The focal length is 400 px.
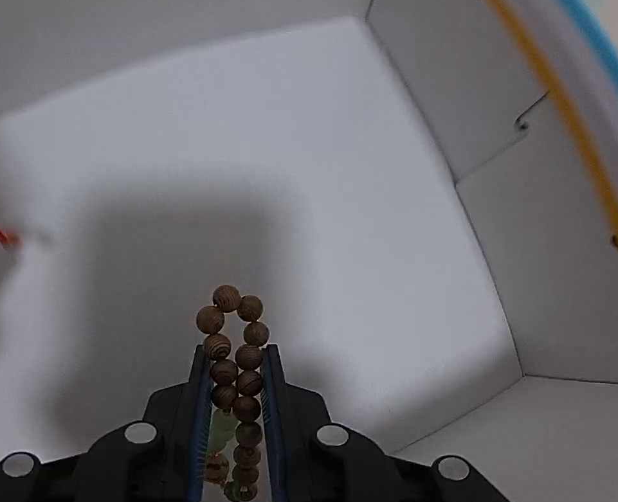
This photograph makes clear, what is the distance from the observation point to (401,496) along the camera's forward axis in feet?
0.22

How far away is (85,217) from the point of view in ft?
0.51

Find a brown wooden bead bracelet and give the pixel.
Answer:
[240, 364]

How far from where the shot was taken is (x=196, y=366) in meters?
0.10

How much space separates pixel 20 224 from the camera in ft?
0.49

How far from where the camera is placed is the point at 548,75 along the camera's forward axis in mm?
114

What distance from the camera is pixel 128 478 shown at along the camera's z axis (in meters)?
0.06

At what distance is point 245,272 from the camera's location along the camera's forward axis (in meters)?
0.17

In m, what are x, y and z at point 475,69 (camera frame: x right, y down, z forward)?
(0.075, -0.077, 0.148)

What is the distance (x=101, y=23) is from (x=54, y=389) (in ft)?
0.55

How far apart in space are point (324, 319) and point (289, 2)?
0.16m

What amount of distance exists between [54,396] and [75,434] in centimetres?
1.9

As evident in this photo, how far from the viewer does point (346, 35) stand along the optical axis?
20.3cm

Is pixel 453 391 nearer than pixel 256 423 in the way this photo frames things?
No

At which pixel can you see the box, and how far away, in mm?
(294, 132), 183 mm

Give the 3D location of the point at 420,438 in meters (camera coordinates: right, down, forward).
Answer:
(0.055, 0.086, 0.166)

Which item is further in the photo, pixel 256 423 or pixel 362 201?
pixel 362 201
